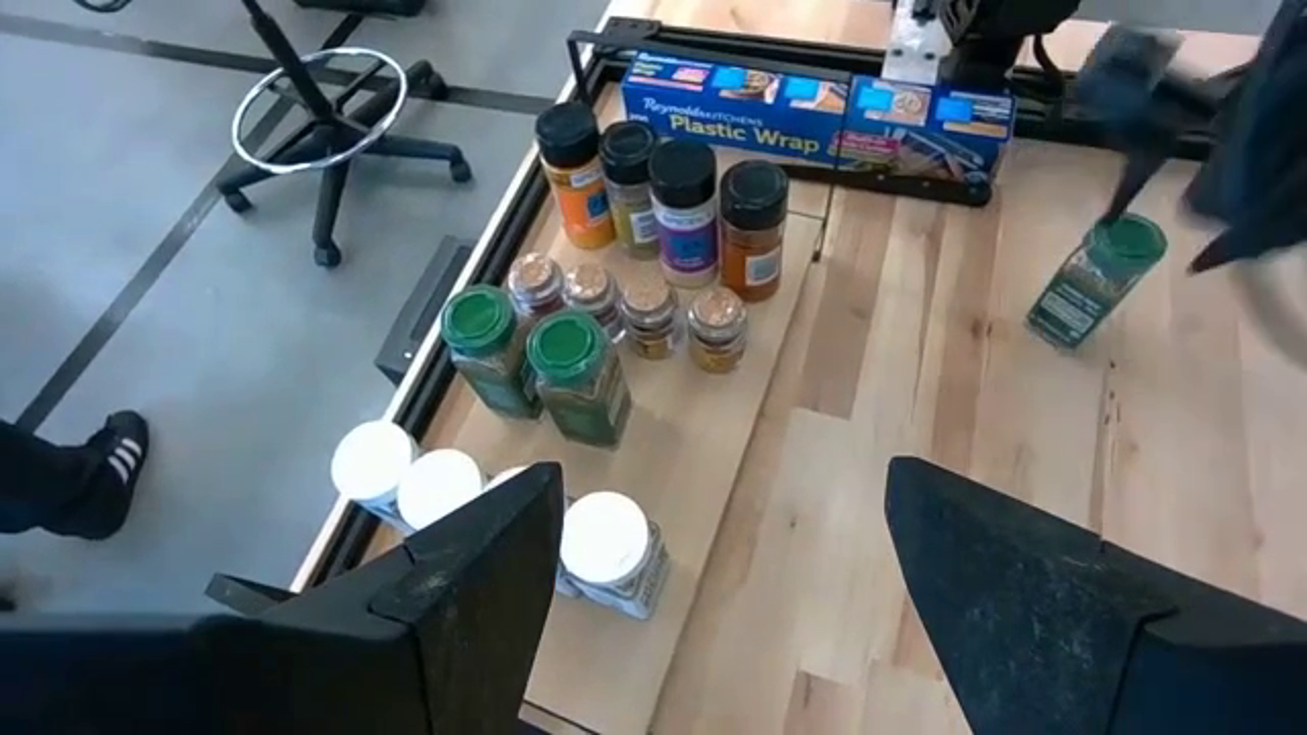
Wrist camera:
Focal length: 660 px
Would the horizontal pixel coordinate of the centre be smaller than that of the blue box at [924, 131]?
yes
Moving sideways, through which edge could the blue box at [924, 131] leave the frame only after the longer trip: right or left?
left
